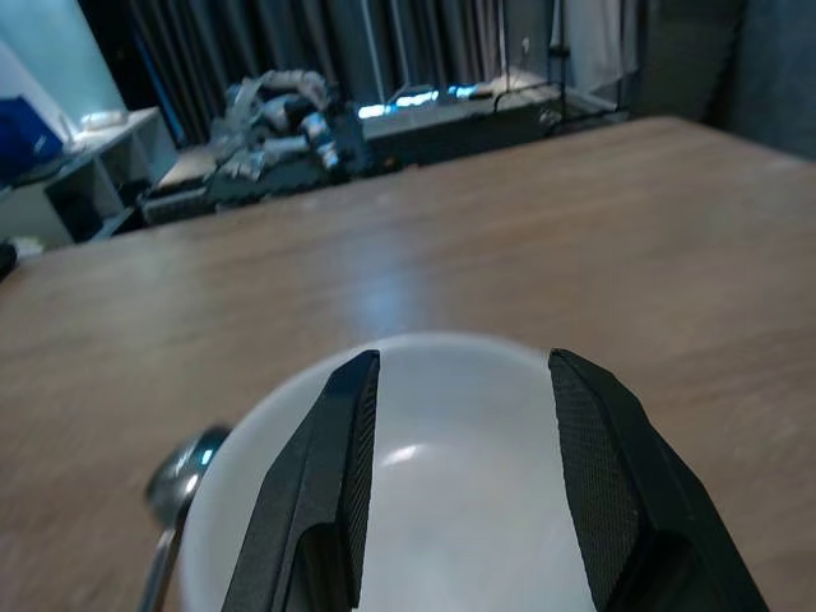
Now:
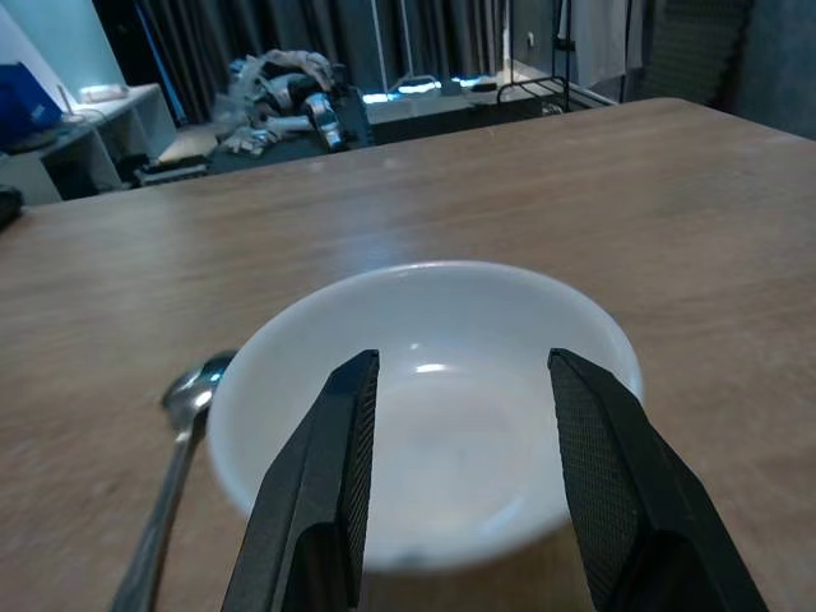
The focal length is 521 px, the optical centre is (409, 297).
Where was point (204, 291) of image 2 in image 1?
[195, 352]
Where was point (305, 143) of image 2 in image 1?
[303, 164]
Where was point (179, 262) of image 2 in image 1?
[171, 317]
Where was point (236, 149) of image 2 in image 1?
[234, 174]
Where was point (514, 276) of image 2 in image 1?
[504, 355]
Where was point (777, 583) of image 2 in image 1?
out of view
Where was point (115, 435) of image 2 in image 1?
[100, 527]
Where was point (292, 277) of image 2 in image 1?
[284, 334]
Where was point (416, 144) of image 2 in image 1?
[409, 176]
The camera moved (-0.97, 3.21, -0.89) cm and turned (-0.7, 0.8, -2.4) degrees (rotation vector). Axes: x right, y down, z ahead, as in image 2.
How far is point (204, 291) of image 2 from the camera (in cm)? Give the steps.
Same point in image 1: (195, 352)
Lens distortion: small
Corrected for the turn = (195, 352) rotated by (0.7, -0.8, 2.4) degrees = (185, 337)
Shift in y = 337 − 291 = 46 px
Pixels from centre = 337 − 297 = 40 px
Depth = (focal length × move down − pixels from centre × move ahead) ÷ shift = (521 × 3.21 − 40 × (-0.89)) ÷ 46 = (1672.41 − (-35.6)) ÷ 46 = 1708.01 ÷ 46 = 37.1 cm
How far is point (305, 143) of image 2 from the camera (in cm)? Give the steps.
Same point in image 1: (303, 164)
Lens distortion: small
Corrected for the turn = (303, 164) rotated by (0.7, -0.8, 2.4) degrees = (301, 152)
Shift in y = 152 − 143 = 9 px, too small to triangulate
Estimated depth ≈ 158.9 cm
